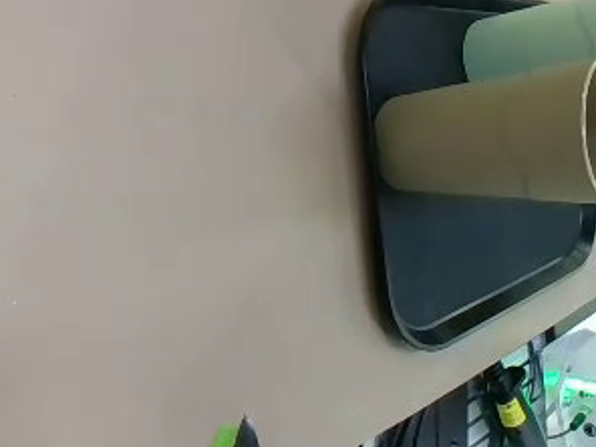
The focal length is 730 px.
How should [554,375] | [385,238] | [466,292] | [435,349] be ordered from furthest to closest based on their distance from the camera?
[554,375] > [466,292] > [435,349] > [385,238]

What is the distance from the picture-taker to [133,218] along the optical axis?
14.26 inches

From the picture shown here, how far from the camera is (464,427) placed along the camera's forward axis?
0.793 metres

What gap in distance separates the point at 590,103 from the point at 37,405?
36.0 cm

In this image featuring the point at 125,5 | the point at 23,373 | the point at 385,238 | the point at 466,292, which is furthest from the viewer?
the point at 466,292

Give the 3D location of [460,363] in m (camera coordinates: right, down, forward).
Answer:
(0.125, 0.112, 0.560)

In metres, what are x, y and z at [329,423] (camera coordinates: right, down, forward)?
(0.017, 0.129, 0.459)

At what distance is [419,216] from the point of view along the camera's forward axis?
51.8 centimetres

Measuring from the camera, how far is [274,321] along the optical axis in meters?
0.429

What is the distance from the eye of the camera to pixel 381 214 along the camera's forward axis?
0.471 meters

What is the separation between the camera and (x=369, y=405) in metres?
0.485

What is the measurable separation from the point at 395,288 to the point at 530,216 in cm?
20.1

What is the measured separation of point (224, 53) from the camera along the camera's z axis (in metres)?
0.398

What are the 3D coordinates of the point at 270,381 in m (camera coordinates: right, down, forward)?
(-0.018, 0.093, 0.427)

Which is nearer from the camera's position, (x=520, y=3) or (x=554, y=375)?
(x=520, y=3)

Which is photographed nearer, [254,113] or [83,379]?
[83,379]

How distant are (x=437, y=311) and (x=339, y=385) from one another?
0.112m

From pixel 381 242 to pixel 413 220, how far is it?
52 millimetres

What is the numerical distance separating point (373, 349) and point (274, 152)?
155mm

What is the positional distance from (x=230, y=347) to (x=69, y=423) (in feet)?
0.344

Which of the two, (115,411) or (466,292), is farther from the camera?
(466,292)

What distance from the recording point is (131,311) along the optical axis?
0.362 metres

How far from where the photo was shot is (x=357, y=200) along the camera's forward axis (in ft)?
1.560
